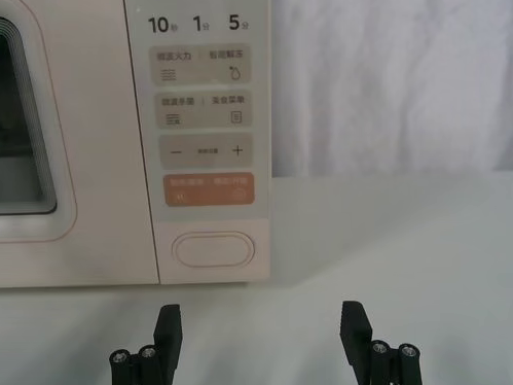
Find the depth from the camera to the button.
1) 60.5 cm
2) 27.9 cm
2)
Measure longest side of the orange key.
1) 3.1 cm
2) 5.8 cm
2)
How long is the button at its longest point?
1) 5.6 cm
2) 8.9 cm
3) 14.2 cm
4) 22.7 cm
1)
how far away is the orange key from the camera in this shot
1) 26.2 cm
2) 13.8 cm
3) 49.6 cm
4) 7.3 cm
1)
